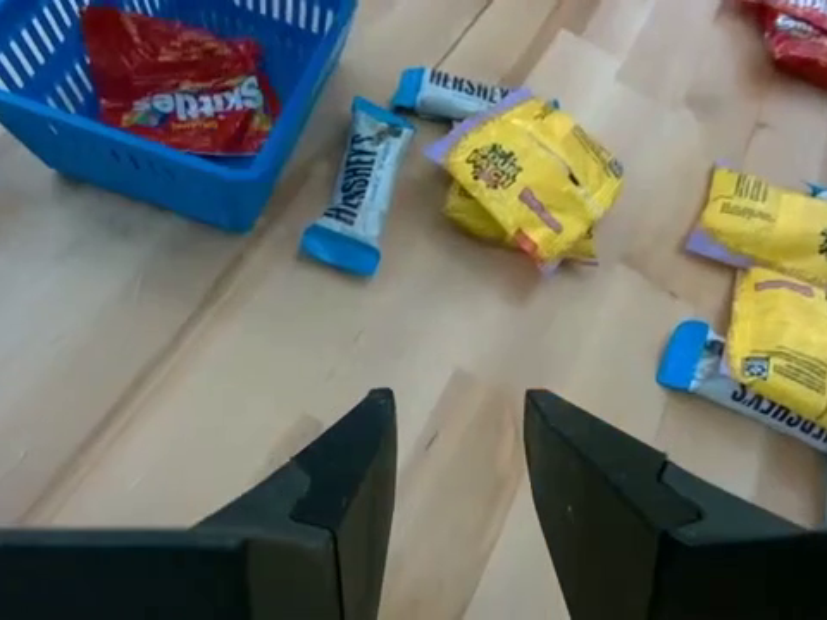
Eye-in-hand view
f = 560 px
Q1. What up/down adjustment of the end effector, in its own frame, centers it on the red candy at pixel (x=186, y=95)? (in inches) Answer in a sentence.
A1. For the arm to point straight at the red candy at pixel (x=186, y=95), its up/down shift in the gripper frame is 2.5 in up.

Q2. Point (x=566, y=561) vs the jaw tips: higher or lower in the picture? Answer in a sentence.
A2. In the picture, point (x=566, y=561) appears lower than the jaw tips.

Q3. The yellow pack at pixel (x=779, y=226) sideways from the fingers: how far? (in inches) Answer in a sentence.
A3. Centering the tool tip on the yellow pack at pixel (x=779, y=226) calls for a sideways translation of 6.7 in right.

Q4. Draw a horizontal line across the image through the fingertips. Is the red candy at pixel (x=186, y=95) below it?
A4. No.

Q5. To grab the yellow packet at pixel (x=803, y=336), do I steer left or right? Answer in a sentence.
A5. Relative to the gripper, the yellow packet at pixel (x=803, y=336) is on the right.

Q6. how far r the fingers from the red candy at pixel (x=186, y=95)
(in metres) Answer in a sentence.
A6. The distance from the fingertips to the red candy at pixel (x=186, y=95) is 0.209 m.

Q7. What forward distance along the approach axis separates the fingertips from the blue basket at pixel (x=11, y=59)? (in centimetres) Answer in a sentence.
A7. The approach-axis offset between the TCP and the blue basket at pixel (x=11, y=59) is 12.4 cm.

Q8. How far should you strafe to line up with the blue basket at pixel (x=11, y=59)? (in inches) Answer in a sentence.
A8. With respect to the gripper tips, the lateral displacement of the blue basket at pixel (x=11, y=59) is 6.2 in left.

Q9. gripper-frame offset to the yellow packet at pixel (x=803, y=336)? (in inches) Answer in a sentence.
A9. Using the gripper's own axes, the move from the fingertips to the yellow packet at pixel (x=803, y=336) is 6.2 in right, 1.3 in down and 4.8 in forward.

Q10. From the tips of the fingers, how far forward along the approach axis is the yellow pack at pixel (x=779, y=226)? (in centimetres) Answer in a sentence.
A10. The forward offset of the yellow pack at pixel (x=779, y=226) from the gripper's fingertips along the tool axis is 17.3 cm.

